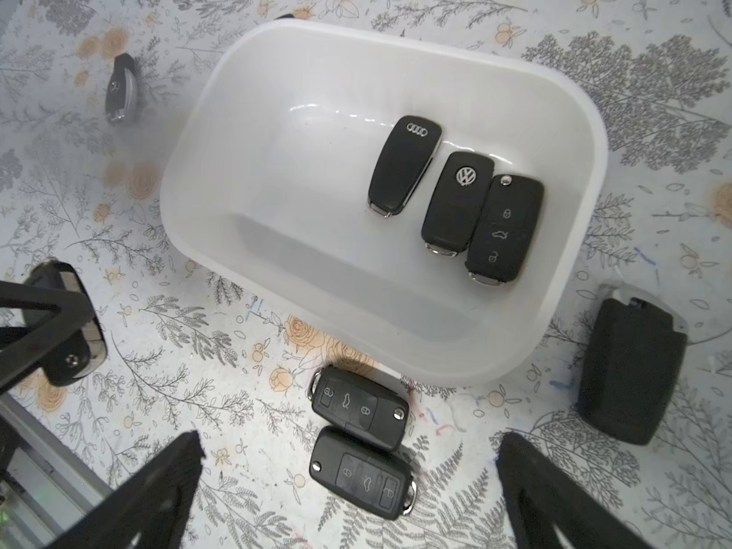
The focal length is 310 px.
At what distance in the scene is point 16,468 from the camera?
0.26 m

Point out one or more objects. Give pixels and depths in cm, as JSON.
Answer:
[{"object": "larger black fob", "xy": [632, 371], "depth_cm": 17.6}, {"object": "held key", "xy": [92, 340], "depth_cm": 16.3}]

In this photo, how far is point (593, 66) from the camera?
0.23m

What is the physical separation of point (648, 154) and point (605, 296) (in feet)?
0.30

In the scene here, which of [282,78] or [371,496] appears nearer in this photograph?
[371,496]

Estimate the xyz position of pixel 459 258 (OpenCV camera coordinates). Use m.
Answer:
(0.063, -0.010, 0.216)

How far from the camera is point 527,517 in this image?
85 millimetres

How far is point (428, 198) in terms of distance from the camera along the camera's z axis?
22.8 cm

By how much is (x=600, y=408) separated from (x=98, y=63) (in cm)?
55.5

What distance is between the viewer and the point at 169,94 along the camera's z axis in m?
0.31

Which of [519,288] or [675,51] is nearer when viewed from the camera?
[519,288]

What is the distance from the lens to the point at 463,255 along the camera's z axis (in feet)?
0.71

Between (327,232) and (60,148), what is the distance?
1.131ft

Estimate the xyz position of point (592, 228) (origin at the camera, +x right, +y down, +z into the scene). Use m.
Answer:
(0.145, -0.028, 0.207)

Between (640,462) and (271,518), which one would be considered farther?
(271,518)

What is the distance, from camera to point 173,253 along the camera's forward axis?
0.27 metres

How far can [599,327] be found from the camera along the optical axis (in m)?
0.19

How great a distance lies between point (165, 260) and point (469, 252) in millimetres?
259
